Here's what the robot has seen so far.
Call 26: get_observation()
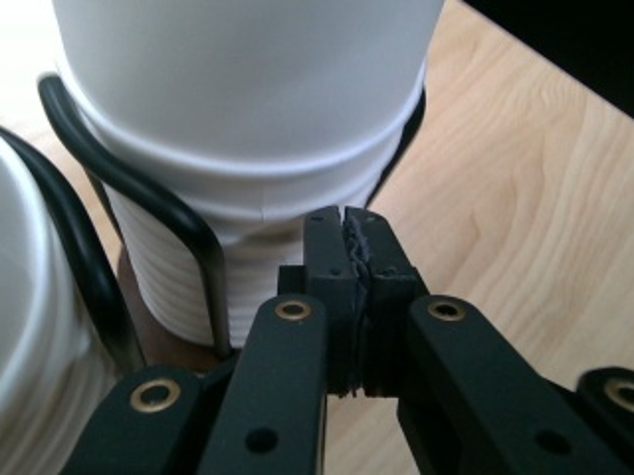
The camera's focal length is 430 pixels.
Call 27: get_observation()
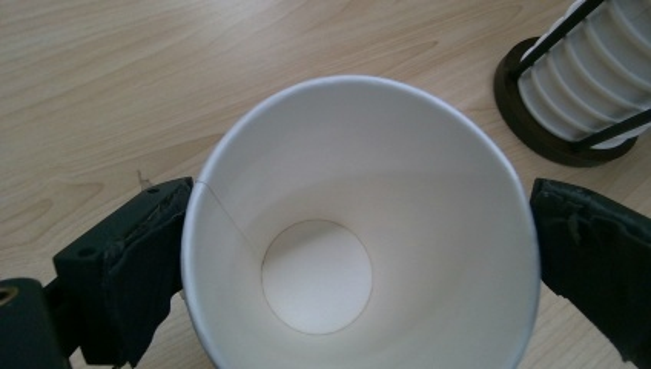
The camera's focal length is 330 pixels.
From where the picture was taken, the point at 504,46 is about 266mm away.
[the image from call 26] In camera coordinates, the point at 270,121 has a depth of 80mm.
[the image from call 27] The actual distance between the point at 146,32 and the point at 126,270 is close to 213mm.
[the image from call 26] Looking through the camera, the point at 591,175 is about 319mm away.
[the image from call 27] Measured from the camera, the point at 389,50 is 247mm away.
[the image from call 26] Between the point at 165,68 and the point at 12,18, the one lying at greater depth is the point at 12,18.
